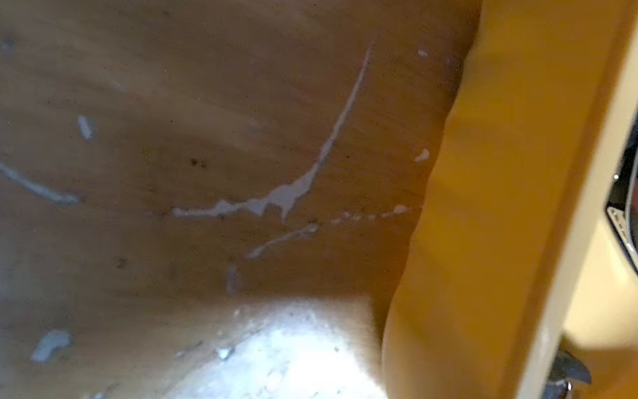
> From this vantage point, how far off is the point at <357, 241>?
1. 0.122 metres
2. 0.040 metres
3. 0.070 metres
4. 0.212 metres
1. 0.122 metres
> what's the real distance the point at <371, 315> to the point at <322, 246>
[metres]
0.025 metres
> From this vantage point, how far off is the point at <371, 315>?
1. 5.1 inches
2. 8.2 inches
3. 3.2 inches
1. 5.1 inches
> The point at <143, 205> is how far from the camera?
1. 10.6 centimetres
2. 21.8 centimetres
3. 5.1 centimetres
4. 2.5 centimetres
1. 10.6 centimetres
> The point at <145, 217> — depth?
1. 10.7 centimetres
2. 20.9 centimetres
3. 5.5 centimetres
1. 10.7 centimetres
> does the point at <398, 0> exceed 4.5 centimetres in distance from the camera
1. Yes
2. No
1. Yes
